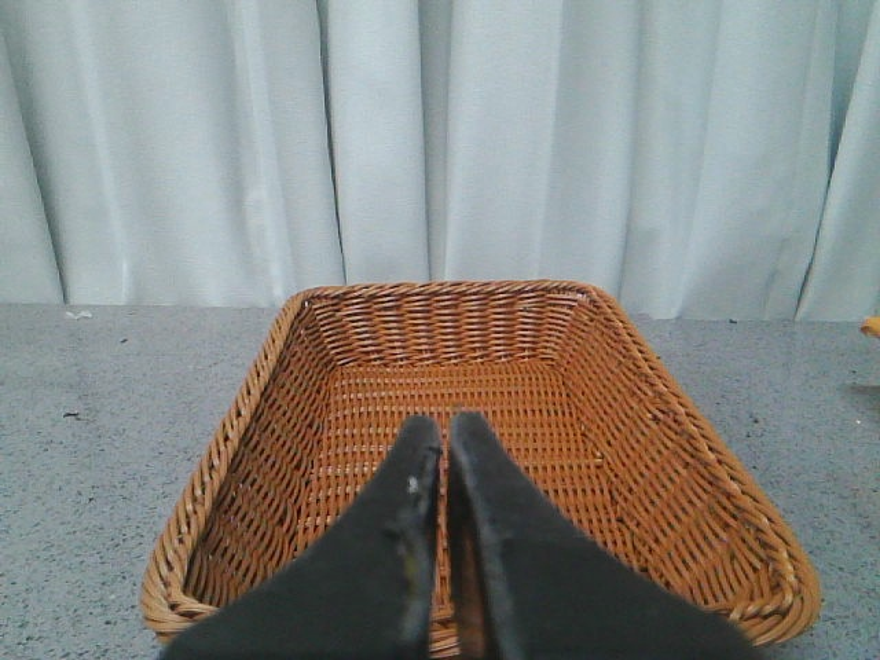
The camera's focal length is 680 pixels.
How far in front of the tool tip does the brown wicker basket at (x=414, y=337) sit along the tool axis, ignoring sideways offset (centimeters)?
Approx. 38 cm
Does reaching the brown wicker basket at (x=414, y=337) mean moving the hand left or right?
Left
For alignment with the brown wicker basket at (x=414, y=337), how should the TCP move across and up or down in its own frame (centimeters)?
Left: 1 cm and down: 14 cm
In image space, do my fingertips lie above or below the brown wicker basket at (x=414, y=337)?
Below
